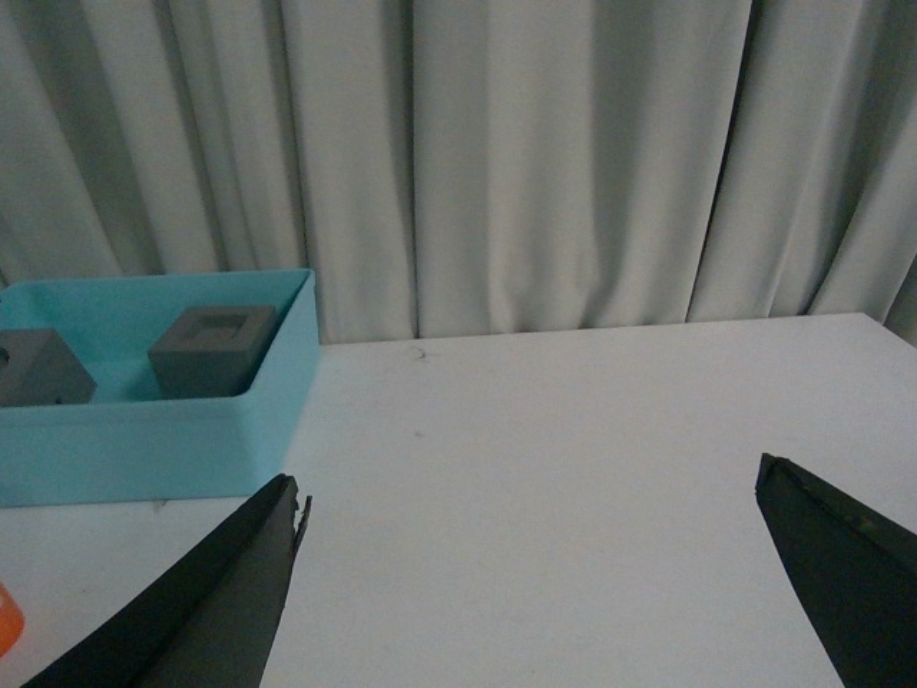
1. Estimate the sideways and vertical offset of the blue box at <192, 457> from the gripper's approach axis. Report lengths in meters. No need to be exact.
0.21m to the left / 0.21m down.
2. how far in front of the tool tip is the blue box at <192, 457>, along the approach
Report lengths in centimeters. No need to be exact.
Approx. 25cm.
